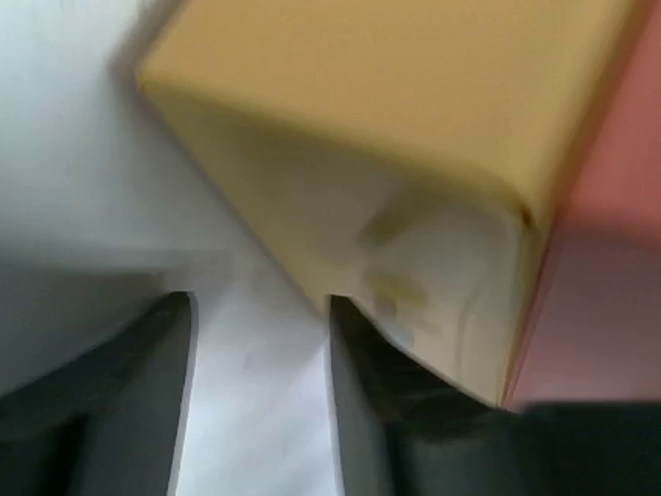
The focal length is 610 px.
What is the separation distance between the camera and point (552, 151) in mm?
74

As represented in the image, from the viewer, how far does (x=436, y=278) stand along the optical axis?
0.393 feet

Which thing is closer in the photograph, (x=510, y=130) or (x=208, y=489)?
(x=510, y=130)

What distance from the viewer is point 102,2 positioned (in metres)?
0.096

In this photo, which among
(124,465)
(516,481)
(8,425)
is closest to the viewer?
(516,481)

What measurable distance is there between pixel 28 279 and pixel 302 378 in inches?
6.54

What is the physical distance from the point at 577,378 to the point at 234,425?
0.390 feet

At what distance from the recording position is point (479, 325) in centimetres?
13.0

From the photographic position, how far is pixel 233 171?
4.87 inches

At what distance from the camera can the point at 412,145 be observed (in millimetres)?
78

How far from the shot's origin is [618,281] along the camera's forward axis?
9.1 cm

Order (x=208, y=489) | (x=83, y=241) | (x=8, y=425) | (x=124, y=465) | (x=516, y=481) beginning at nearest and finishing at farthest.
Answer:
(x=516, y=481) < (x=8, y=425) < (x=124, y=465) < (x=83, y=241) < (x=208, y=489)

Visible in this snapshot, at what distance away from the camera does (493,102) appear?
0.077 meters

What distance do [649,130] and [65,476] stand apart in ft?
0.273

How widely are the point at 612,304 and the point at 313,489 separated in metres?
0.281

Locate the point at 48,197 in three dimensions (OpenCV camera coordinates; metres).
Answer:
(-0.049, -0.009, 0.100)

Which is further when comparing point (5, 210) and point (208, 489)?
point (208, 489)

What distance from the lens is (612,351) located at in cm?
11.6

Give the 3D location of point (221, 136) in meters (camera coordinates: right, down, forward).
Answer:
(-0.020, -0.020, 0.109)

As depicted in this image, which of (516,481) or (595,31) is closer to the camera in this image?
(516,481)

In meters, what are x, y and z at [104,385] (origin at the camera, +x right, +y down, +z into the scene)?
(-0.033, 0.020, 0.086)

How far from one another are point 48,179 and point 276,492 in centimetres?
22.4
